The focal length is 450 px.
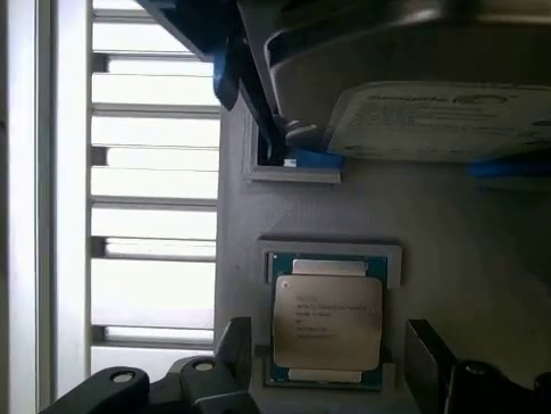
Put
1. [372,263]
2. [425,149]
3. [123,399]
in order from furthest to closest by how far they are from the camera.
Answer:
1. [372,263]
2. [425,149]
3. [123,399]

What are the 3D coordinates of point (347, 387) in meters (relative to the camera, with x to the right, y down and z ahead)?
(0.029, 0.074, 0.181)

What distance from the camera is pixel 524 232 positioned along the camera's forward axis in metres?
0.18

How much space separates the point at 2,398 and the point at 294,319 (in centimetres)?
119.9

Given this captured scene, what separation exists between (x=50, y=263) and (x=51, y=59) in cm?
9.0

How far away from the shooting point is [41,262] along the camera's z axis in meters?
0.20

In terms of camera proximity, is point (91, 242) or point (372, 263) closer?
point (372, 263)

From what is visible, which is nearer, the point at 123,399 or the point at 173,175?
the point at 123,399

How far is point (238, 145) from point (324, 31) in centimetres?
13.9

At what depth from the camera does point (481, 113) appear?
3.13 inches

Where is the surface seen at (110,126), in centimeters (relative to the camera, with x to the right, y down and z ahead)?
(-7.2, -3.5, 19.7)

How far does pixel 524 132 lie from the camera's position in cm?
9.9

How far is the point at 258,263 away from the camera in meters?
0.18

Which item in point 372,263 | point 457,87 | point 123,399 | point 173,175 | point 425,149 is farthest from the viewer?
point 173,175

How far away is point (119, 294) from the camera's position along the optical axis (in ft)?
0.66

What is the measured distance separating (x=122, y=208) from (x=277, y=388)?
0.10 meters

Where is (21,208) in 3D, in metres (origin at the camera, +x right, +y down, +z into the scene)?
(-0.111, 0.001, 0.198)

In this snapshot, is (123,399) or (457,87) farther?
(123,399)

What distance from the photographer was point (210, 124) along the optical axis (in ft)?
0.63

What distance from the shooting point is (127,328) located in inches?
7.97

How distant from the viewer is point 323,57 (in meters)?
0.05

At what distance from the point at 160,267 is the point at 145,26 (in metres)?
0.10

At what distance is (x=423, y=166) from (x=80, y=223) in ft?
0.49
